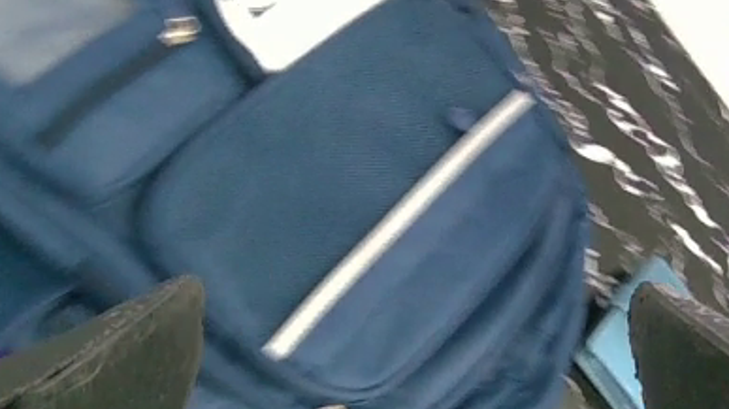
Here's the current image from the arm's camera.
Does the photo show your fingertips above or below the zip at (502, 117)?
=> below
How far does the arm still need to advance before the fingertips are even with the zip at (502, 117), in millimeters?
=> 245 mm
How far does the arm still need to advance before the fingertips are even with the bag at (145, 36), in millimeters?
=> 222 mm
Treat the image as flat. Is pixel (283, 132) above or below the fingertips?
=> above
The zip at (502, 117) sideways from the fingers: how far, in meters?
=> right by 0.048 m
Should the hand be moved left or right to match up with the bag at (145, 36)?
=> left
